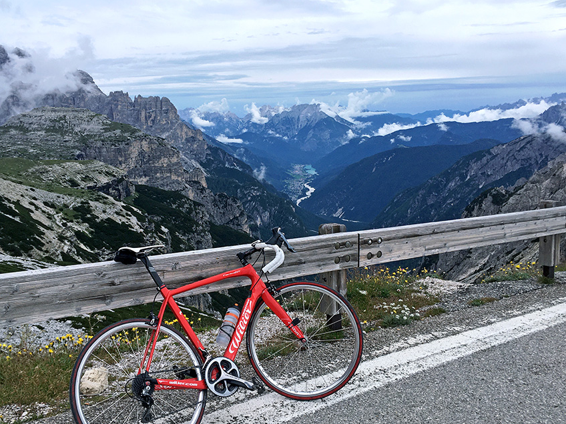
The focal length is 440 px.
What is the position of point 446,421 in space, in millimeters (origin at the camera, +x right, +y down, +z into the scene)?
(1368, 1760, 3816)

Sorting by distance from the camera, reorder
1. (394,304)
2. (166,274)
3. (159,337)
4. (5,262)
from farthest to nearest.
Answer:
1. (5,262)
2. (394,304)
3. (166,274)
4. (159,337)

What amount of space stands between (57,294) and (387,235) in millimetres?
4221

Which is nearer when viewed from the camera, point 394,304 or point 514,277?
point 394,304

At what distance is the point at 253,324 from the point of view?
4.24 metres

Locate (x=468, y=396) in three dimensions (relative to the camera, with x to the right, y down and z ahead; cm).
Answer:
(171, 171, 421)

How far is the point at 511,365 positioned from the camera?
483 cm

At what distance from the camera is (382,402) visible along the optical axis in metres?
4.11

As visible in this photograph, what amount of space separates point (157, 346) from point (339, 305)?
1.93 m

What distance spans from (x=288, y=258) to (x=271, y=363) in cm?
122

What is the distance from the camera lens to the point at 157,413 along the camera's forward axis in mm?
3853

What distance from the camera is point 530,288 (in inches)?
311

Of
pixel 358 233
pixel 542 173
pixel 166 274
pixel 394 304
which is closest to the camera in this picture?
pixel 166 274

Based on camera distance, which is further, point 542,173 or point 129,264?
point 542,173

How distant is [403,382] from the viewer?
4.46m

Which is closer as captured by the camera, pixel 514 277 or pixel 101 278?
pixel 101 278

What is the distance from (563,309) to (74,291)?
653cm

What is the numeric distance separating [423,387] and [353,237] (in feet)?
6.75

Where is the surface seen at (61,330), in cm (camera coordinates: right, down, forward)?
(-1102, 590, 2166)

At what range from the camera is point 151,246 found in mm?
3986

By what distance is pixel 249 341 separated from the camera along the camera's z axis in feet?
13.9

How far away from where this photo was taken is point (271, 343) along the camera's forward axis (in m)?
4.98

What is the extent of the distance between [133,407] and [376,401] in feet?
7.14
